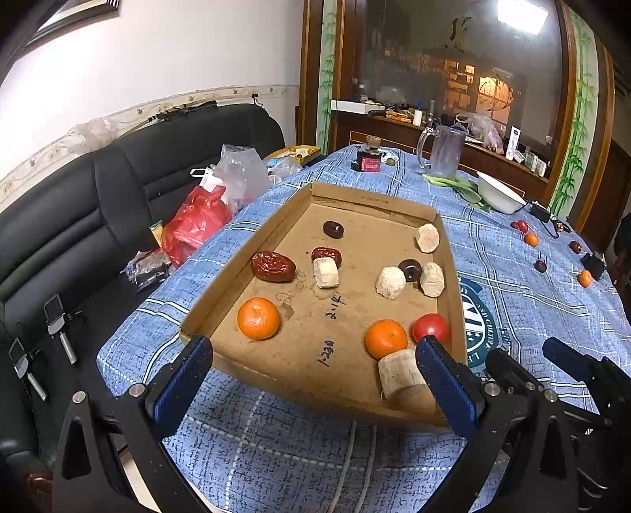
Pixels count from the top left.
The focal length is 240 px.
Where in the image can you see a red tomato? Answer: (431, 328)
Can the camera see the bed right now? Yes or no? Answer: no
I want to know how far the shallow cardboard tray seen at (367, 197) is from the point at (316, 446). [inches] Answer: 13
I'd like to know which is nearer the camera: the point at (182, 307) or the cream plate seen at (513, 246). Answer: cream plate not found
